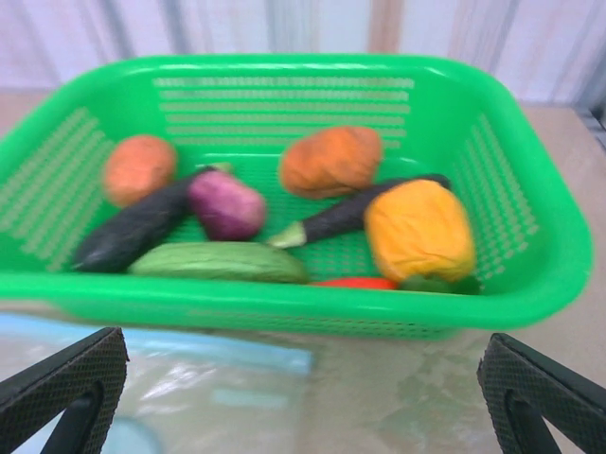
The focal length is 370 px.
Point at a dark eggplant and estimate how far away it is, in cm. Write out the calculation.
Location: (137, 227)
Edges: (139, 201), (166, 236)
Apparent size = sqrt((166 - 139)^2 + (236 - 201)^2) = 44 px
Real size ≈ 3.6 cm
Distance from the camera = focal length * real size / apparent size = 370 * 3.6 / 44 = 30.3 cm
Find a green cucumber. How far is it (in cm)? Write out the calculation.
Location: (232, 260)
Edges: (142, 257), (303, 264)
Apparent size = sqrt((303 - 142)^2 + (264 - 257)^2) = 161 px
Real size ≈ 11.9 cm
Distance from the camera = focal length * real size / apparent size = 370 * 11.9 / 161 = 27.3 cm
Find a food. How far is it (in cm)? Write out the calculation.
Location: (331, 163)
Edges: (279, 169), (382, 154)
Apparent size = sqrt((382 - 279)^2 + (169 - 154)^2) = 104 px
Real size ≈ 8.7 cm
Distance from the camera = focal length * real size / apparent size = 370 * 8.7 / 104 = 31.0 cm
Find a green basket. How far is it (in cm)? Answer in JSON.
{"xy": [445, 118], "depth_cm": 33.6}
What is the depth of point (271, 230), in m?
0.324
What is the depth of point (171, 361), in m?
0.252
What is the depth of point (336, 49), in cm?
47.7
